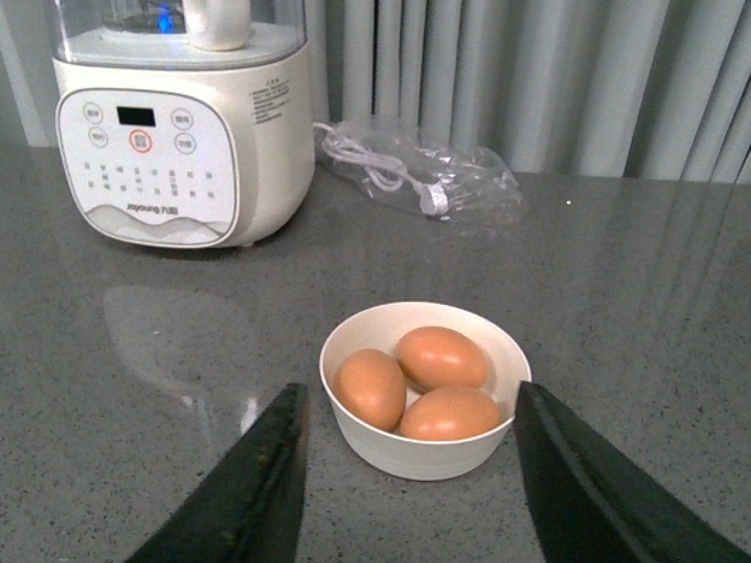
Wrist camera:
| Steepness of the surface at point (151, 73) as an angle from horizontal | 58 degrees |
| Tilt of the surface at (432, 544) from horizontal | 0 degrees |
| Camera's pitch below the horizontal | 32 degrees |
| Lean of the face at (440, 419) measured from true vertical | 71 degrees |
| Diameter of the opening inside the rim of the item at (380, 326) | 4.3 in |
